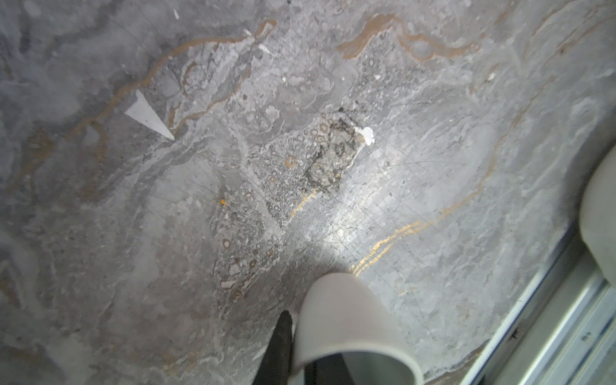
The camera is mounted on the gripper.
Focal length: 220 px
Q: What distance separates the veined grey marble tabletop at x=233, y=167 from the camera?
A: 9.4 cm
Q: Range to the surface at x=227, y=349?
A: 10.5 cm
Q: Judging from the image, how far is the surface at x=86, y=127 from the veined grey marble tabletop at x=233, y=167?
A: 5.5 cm
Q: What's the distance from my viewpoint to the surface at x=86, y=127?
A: 8.2 cm
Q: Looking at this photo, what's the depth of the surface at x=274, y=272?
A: 10.4 cm
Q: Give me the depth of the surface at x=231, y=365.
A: 10.6 cm
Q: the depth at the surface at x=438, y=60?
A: 10.5 cm
